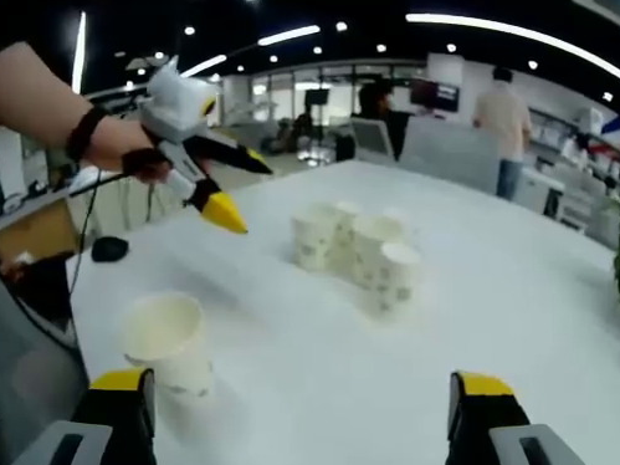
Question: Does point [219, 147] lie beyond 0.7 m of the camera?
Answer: No.

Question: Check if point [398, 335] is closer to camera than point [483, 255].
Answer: Yes.

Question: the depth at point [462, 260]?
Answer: Approximately 0.425 m.

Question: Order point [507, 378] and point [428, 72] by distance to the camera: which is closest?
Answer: Point [507, 378].

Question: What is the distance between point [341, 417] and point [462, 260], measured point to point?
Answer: Approximately 0.366 m.

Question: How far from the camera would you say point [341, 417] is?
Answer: Approximately 0.184 m.

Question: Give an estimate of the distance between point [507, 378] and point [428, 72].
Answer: Approximately 5.403 m.

